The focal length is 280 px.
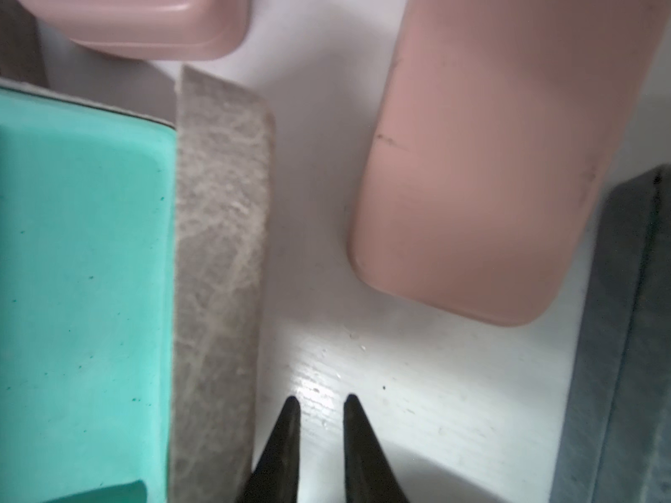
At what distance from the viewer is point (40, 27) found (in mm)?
100

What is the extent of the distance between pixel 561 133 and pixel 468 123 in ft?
0.09

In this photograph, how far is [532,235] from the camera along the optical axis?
0.09 m

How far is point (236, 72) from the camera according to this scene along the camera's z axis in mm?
105

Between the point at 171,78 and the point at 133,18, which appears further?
the point at 171,78

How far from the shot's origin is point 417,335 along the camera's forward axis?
0.409ft

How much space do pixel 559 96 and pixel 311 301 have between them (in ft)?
0.34

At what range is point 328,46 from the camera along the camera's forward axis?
10.5 cm

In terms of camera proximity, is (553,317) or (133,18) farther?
(553,317)

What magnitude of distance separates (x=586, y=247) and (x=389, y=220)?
9.1 centimetres

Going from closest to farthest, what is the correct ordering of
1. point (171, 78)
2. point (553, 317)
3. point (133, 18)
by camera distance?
1. point (133, 18)
2. point (171, 78)
3. point (553, 317)

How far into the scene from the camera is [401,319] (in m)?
0.12

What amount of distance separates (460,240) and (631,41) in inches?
2.58

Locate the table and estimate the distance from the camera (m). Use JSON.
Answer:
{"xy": [415, 413], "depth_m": 0.130}

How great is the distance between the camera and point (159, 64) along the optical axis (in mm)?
104

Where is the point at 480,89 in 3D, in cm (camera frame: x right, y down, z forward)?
(4.1, -4.3, 8.4)

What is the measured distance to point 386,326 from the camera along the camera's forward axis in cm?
12.4

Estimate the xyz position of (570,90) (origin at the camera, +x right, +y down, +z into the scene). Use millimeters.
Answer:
(65, -42, 83)
